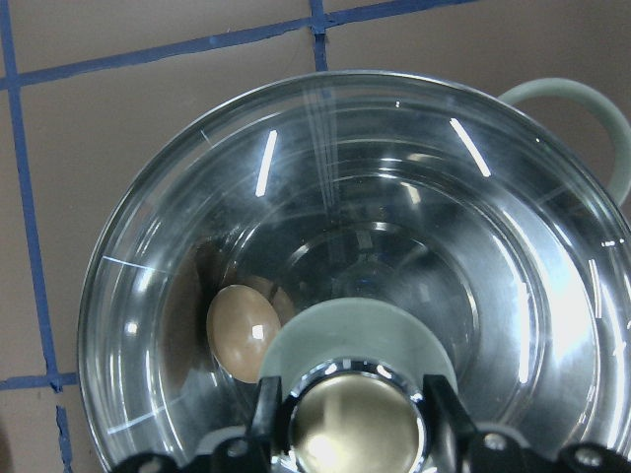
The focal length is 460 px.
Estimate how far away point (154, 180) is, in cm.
20.0
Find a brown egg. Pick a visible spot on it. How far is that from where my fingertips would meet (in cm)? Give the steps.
Where the fingertips would meet: at (352, 404), depth ≈ 16.0 cm
Brown egg: at (242, 324), depth ≈ 26.3 cm
Ahead = object depth − fingertip depth = 26.3 − 16.0 = 10.3 cm
Right of the fingertips ≈ -5.7 cm
Down from the fingertips ≈ -0.7 cm
Total distance = √(ahead² + right² + down²) = √(10.3² + (-5.7)² + (-0.7)²) = 11.8 cm
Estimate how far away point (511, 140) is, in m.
0.19
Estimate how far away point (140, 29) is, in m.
0.34
